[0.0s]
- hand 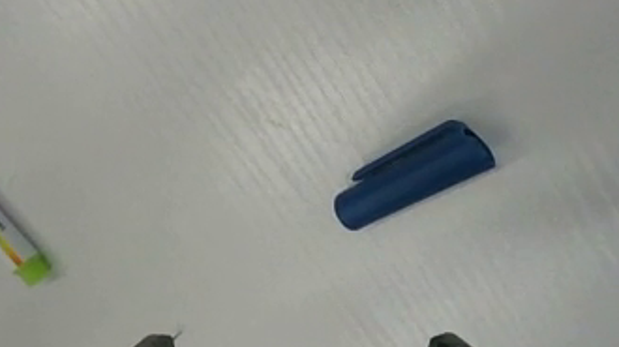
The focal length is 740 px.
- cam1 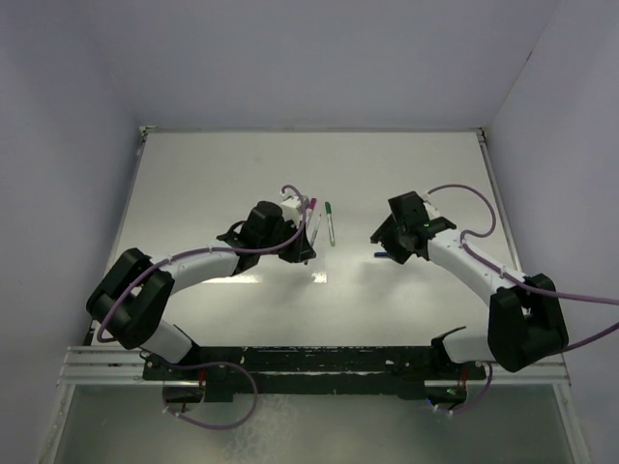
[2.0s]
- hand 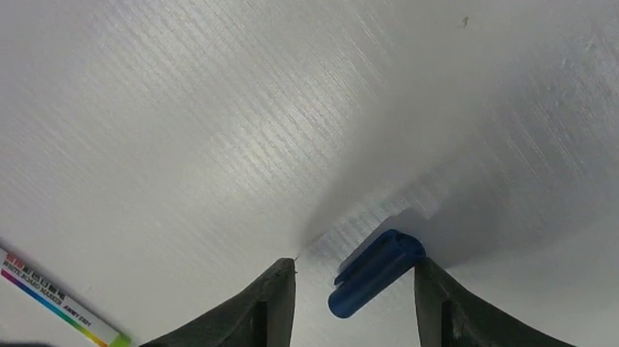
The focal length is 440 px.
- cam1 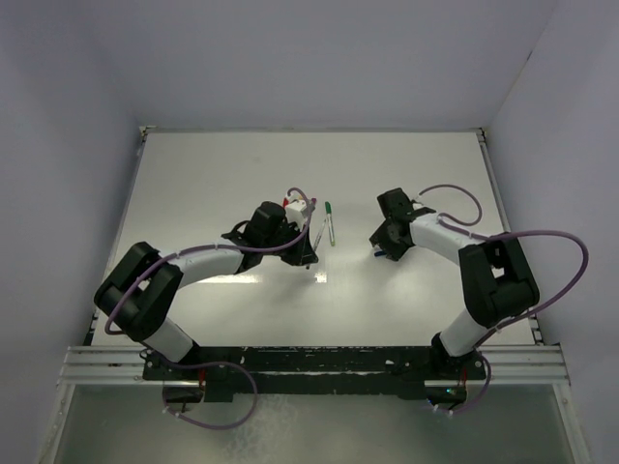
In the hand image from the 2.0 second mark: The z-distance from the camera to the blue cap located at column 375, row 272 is 0.144 meters.
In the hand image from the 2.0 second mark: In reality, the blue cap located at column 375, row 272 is 0.014 meters wide.
